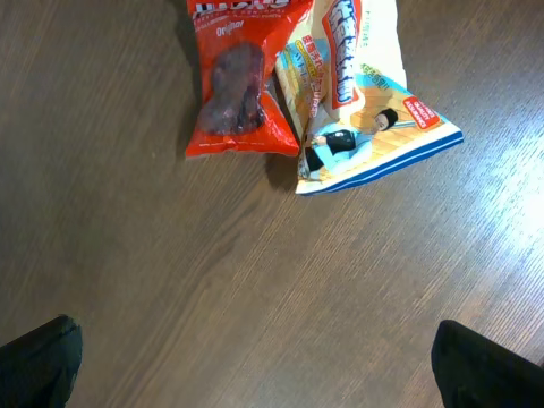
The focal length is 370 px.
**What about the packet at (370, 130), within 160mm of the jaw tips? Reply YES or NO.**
NO

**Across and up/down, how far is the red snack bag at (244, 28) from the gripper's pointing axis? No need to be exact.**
left by 10mm and up by 76mm

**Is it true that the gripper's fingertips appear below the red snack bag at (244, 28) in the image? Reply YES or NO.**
YES

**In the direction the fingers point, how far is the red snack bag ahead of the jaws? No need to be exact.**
248mm

